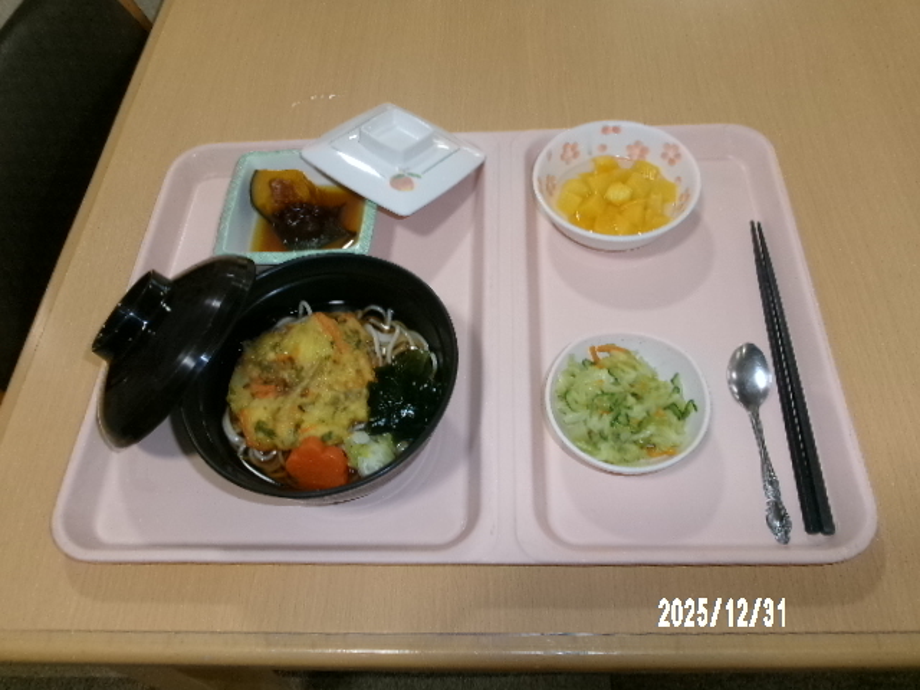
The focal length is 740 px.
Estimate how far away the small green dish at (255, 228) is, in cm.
53.7
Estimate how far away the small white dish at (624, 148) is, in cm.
52.9
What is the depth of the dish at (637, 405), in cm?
44.4
